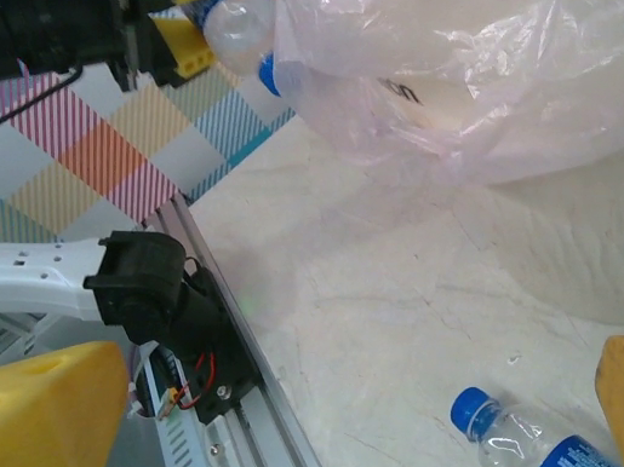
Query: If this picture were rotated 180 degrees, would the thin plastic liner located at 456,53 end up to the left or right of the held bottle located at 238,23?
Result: left
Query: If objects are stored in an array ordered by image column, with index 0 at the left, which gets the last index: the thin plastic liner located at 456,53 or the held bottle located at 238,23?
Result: the thin plastic liner
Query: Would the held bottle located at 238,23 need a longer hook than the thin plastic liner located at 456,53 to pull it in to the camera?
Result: yes
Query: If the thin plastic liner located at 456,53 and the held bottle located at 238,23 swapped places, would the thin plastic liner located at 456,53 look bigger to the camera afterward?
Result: no
